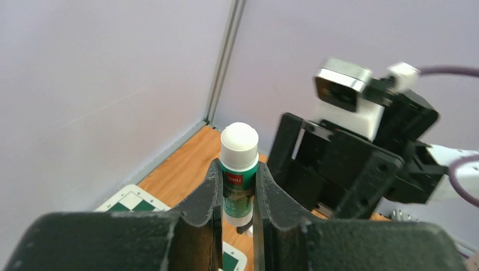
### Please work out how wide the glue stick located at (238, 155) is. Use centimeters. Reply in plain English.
The width of the glue stick located at (238, 155) is 1.6 cm.

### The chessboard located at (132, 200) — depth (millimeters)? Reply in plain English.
The range from the camera to the chessboard located at (132, 200) is 559 mm.

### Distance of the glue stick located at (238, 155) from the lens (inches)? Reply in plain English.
The distance from the camera to the glue stick located at (238, 155) is 4.4 in.

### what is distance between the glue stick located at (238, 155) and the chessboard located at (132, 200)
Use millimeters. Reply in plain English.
The chessboard located at (132, 200) lies at a distance from the glue stick located at (238, 155) of about 533 mm.

